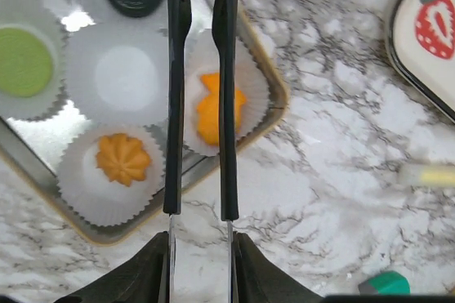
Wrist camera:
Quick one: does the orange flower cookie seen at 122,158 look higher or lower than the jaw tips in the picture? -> Higher.
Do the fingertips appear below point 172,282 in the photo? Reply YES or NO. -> NO.
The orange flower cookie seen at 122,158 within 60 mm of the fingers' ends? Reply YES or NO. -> NO.
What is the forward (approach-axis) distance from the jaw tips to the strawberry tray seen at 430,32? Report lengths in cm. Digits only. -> 23.4
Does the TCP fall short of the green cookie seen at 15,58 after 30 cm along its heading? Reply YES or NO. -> NO.
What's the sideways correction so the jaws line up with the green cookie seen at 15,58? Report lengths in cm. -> left 13.6
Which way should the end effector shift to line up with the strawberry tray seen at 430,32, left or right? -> right
